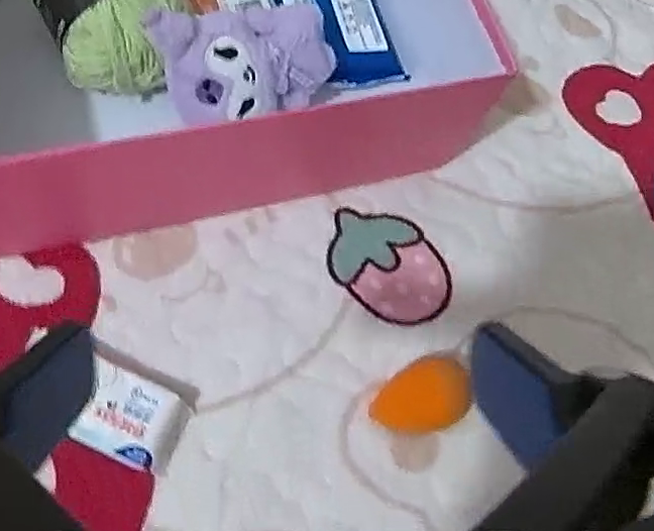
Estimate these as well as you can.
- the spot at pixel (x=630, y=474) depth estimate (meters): 0.081
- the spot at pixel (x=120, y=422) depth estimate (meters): 0.356
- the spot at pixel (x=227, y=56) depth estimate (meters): 0.395
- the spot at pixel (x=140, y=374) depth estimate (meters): 0.385
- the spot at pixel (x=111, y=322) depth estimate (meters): 0.391
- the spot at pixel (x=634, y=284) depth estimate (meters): 0.465
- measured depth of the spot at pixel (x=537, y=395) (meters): 0.118
